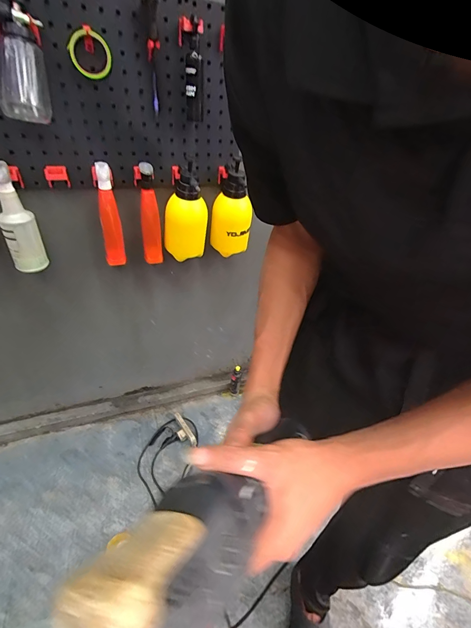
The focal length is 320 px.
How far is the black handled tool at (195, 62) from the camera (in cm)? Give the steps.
Edges: (194, 15), (193, 122)
True size across the line of sight ~ 27.9 cm
Apparent size = sqrt((194 - 193)**2 + (122 - 15)**2) = 107 px
Depth = focal length * true size / apparent size = 320 * 27.9 / 107 = 83.4 cm
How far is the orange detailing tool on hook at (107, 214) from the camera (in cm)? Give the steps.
Edges: (101, 161), (117, 266)
True size across the line of sight ~ 30.9 cm
Apparent size = sqrt((117 - 101)**2 + (266 - 161)**2) = 106 px
Depth = focal length * true size / apparent size = 320 * 30.9 / 106 = 93.3 cm
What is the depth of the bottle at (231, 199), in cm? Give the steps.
Edges: (239, 153), (226, 257)
True size across the line of sight ~ 34.2 cm
Apparent size = sqrt((239 - 226)**2 + (257 - 153)**2) = 105 px
Depth = focal length * true size / apparent size = 320 * 34.2 / 105 = 104.2 cm
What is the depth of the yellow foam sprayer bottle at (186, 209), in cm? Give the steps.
Edges: (186, 158), (186, 260)
True size across the line of sight ~ 31.6 cm
Apparent size = 260 - 158 = 102 px
Depth = focal length * true size / apparent size = 320 * 31.6 / 102 = 99.1 cm
